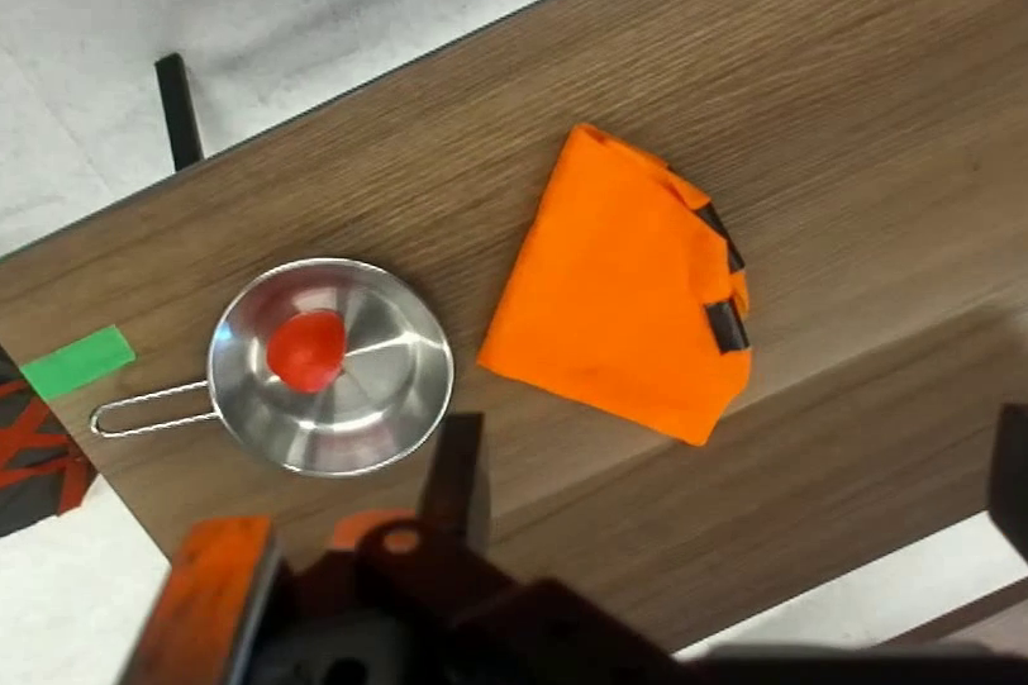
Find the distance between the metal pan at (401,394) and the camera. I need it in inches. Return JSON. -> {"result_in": 22.5}
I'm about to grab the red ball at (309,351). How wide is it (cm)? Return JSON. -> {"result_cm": 4.3}
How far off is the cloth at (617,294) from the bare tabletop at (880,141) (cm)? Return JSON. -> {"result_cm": 18.3}
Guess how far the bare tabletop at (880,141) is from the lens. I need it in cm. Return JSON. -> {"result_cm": 56.0}
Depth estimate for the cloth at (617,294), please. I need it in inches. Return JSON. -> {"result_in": 22.2}
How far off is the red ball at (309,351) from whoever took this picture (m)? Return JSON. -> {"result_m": 0.518}
